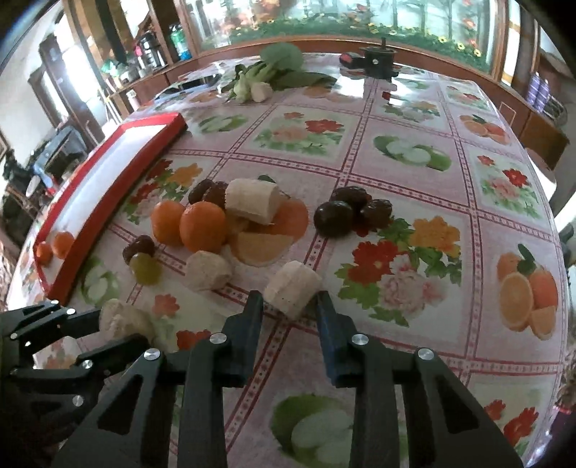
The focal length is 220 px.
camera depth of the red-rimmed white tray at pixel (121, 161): 26.7cm
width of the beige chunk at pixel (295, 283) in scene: 2.3cm
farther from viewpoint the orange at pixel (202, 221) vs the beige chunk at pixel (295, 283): The orange
